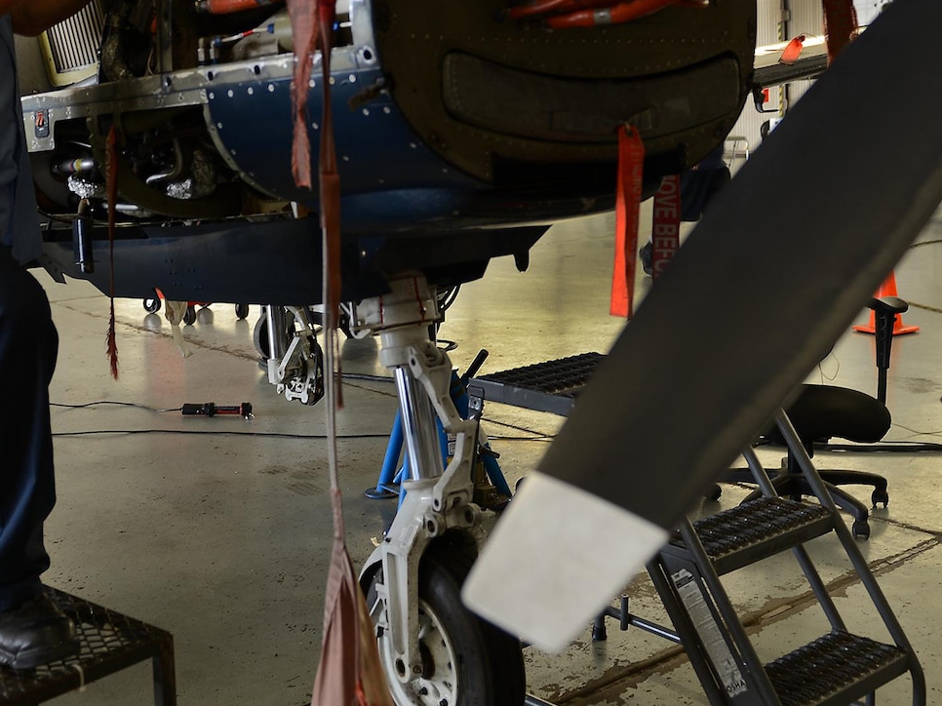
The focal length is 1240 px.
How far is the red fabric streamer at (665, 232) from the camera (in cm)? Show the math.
Edges: (664, 177), (661, 273)
Actual size: about 22.1 cm
Size in pixels = sqrt((664 - 661)^2 + (273 - 177)^2) = 96 px
Depth = focal length * actual size / size in pixels = 1240 * 22.1 / 96 = 285.5 cm
